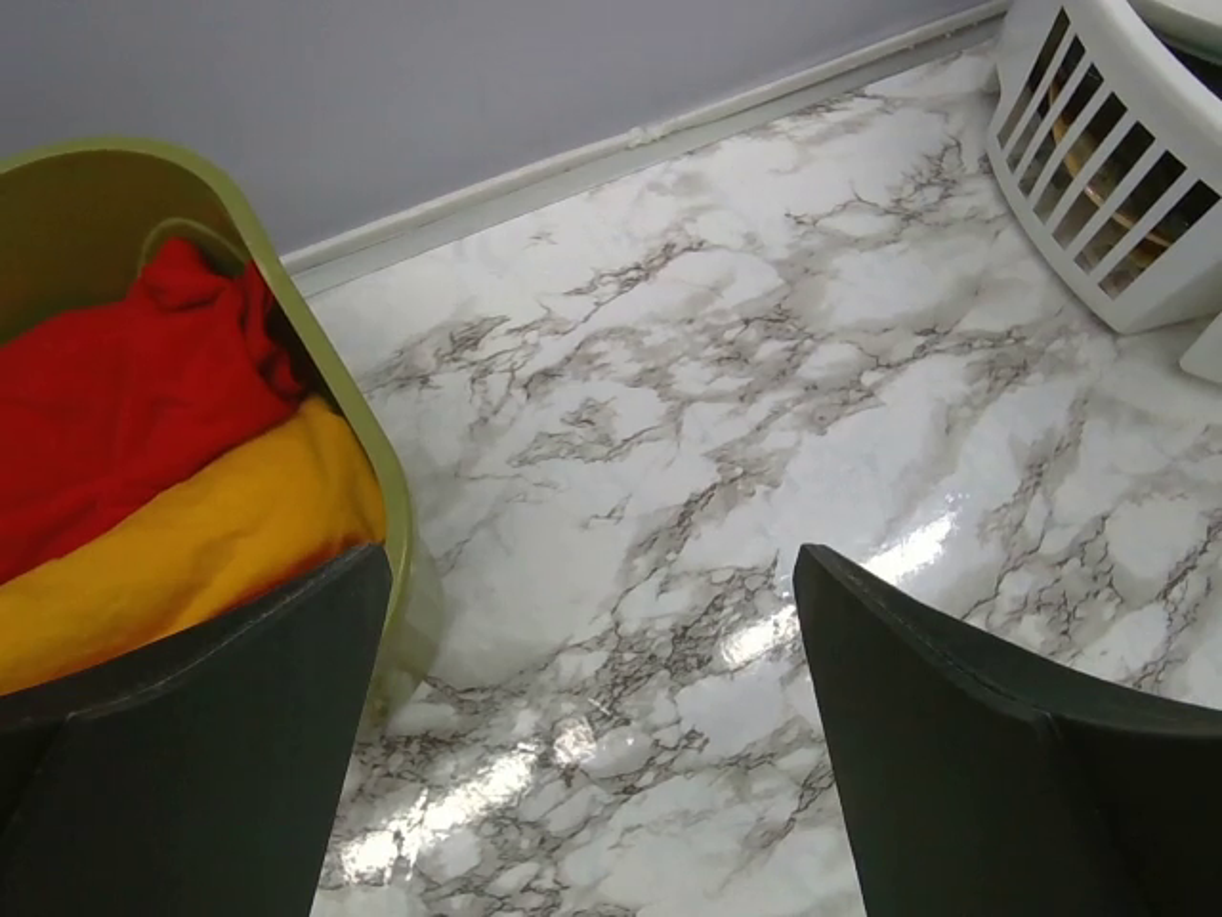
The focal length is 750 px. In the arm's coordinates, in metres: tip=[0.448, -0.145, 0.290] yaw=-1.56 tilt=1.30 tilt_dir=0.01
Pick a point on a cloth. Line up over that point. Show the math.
Cloth: at (125, 392)
Where the gripper would land: (598, 711)
Gap right in the picture ≈ -0.226 m
Gap up in the picture ≈ 0.132 m
Picture right, in the arm's axes = (cos(yaw), sin(yaw)) = (cos(-1.56), sin(-1.56)) = (0.011, -1.000)
Picture up, in the arm's axes = (-sin(yaw), cos(yaw)) = (1.000, 0.011)
Move = gap right × picture right + gap up × picture up = -0.226 × (0.011, -1.000) + 0.132 × (1.000, 0.011) = (0.130, 0.227) m
Target = tip + move = (0.448, -0.145) + (0.130, 0.227) = (0.578, 0.082) m
Distance to move = √(0.130² + 0.227²) = 0.262 m
Lined up already (within 0.02 m)? 0.262 ≥ 0.02, so no
